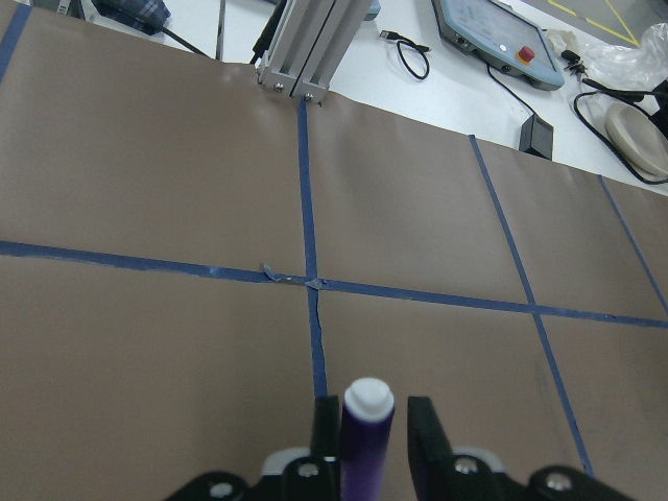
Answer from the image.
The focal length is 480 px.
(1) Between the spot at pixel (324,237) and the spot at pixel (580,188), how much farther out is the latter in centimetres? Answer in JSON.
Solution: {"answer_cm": 24.7}
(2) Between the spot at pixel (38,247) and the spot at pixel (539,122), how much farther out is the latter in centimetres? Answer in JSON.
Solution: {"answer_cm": 51.9}
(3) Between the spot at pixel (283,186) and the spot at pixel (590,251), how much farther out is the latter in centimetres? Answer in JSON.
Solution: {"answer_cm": 16.6}
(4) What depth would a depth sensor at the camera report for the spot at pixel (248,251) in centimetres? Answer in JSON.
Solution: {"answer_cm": 37.9}
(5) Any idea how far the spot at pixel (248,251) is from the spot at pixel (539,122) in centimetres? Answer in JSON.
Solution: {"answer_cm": 65.1}
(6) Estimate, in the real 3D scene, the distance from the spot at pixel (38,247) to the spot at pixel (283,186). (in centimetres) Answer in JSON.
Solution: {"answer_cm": 19.5}
